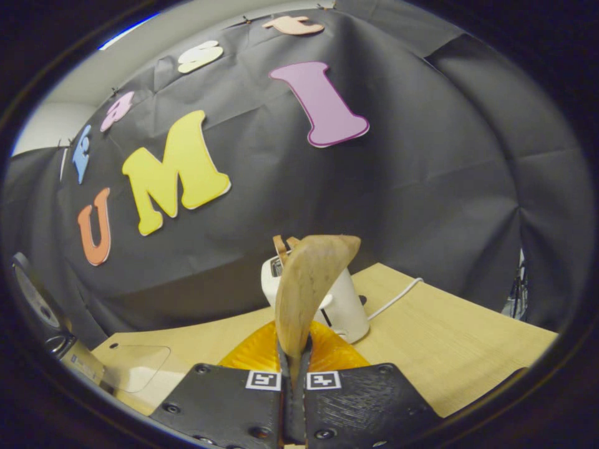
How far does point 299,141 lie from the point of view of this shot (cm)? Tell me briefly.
The camera sees point 299,141 at a depth of 46.0 centimetres.
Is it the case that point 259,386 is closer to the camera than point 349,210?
yes
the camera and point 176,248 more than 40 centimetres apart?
yes
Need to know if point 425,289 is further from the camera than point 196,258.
no
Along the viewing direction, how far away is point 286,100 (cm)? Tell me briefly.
The z-distance from the camera to point 286,100 is 45.0 centimetres.
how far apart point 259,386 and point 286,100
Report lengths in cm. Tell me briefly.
Point 286,100 lies at a distance from point 259,386 of about 59.5 centimetres.
